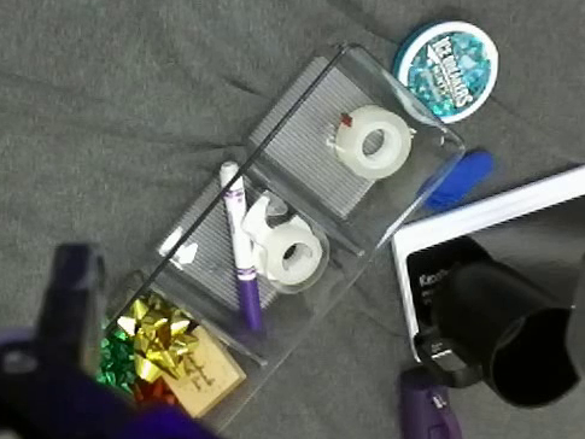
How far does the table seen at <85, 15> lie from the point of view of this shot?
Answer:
I'd say 59 centimetres.
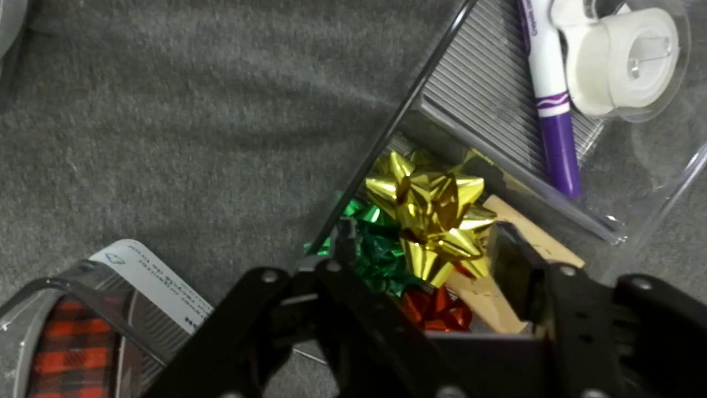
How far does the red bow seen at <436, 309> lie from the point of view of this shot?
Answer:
I'd say 20 centimetres.
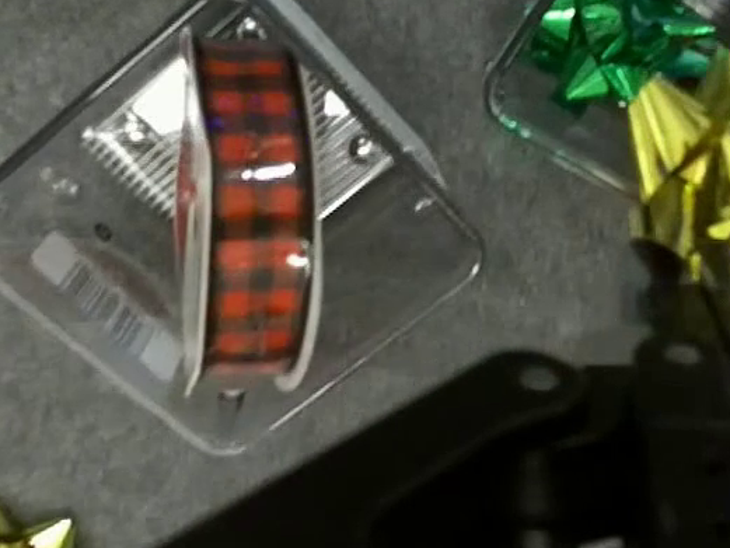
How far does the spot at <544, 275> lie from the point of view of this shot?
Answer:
I'd say 36 centimetres.
